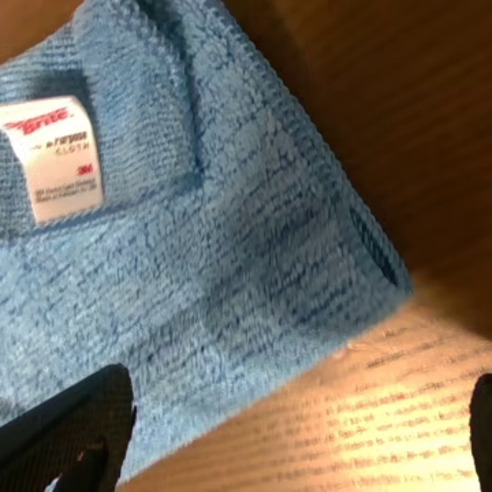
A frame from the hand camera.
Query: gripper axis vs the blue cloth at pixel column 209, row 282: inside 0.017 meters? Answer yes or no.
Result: no
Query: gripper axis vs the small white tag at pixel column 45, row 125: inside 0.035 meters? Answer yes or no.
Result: no
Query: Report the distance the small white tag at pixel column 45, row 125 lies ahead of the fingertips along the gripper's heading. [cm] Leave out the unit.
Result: 4.2
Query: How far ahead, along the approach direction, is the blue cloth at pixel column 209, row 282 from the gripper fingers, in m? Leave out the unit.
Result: 0.033
